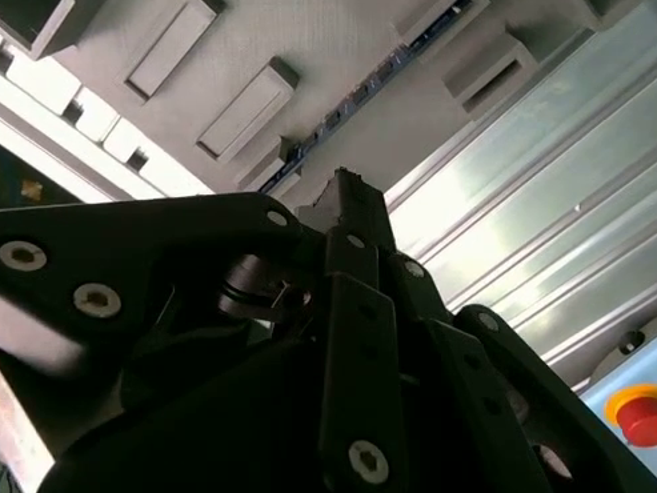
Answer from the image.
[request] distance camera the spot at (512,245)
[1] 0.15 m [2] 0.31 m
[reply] 2
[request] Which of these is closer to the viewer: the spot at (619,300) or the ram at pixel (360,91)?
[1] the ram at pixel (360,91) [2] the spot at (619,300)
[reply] 1
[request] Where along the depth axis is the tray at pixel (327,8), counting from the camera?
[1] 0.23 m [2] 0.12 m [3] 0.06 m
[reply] 1
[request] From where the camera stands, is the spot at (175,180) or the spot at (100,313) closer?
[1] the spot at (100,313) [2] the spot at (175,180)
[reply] 1
